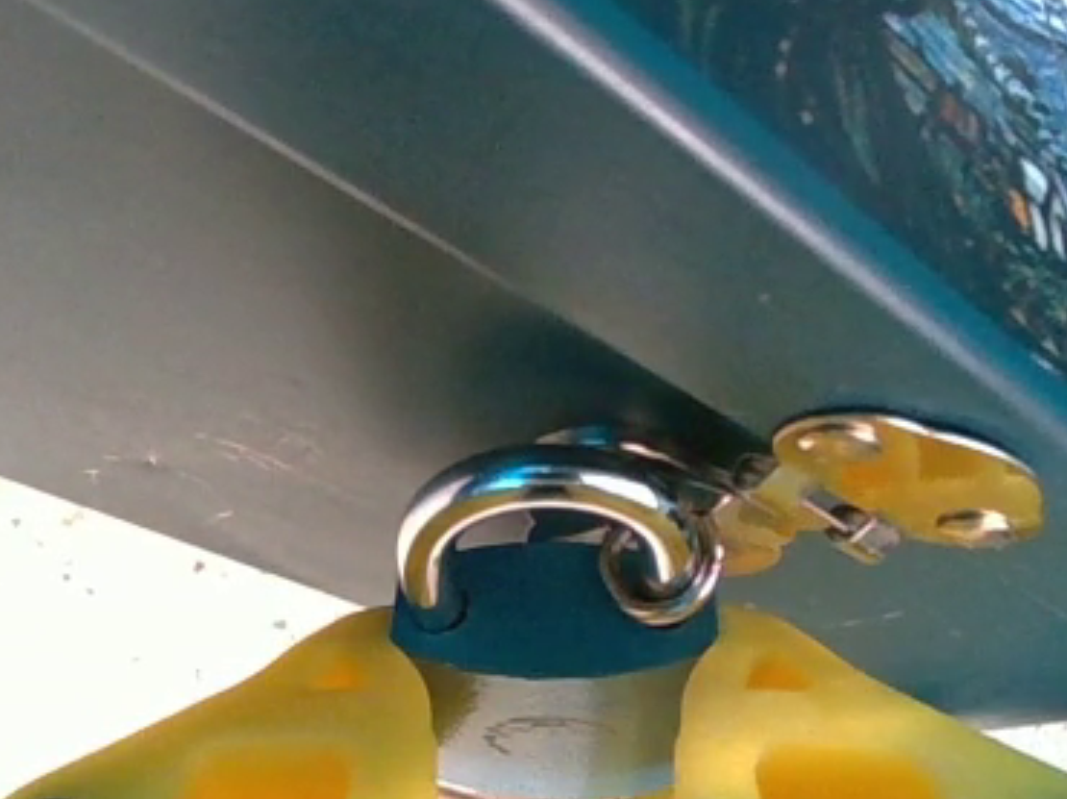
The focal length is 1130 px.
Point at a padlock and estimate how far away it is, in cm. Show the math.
Position in the image: (552, 650)
Endpoints: (397, 610), (713, 634)
Size in the image = √((713 - 397)² + (634 - 610)²) = 317 px
Physical size ≈ 2.5 cm
Depth = focal length × physical size / size in the image = 1130 × 2.5 / 317 = 8.9 cm
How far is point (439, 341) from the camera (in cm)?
8.1
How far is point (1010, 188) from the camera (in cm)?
7.9
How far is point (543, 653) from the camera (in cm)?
8.3
